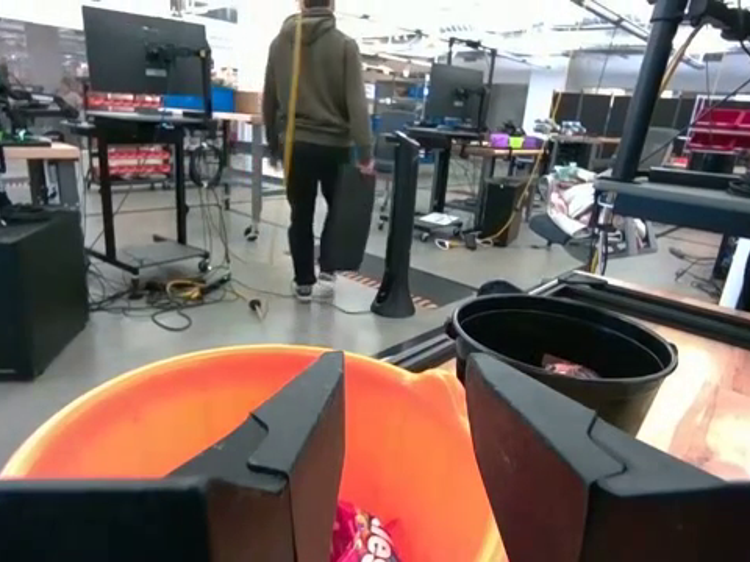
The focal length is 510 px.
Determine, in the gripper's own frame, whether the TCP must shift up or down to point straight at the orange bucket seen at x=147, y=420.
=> down
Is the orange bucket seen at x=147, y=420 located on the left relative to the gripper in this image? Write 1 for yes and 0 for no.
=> 1
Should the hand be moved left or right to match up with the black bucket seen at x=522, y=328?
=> right
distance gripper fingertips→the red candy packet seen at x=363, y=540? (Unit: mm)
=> around 133 millimeters
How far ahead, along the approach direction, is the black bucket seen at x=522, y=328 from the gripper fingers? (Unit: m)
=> around 0.285 meters
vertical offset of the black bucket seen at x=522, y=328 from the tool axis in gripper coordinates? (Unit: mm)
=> 120 millimeters down
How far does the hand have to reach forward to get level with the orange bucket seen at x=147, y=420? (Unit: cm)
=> around 8.7 centimeters
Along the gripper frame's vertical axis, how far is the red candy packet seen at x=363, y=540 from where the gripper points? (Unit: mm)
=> 116 millimeters down
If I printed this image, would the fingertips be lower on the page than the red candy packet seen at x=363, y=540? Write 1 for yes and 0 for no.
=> 0
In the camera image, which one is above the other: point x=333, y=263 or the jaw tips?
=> point x=333, y=263
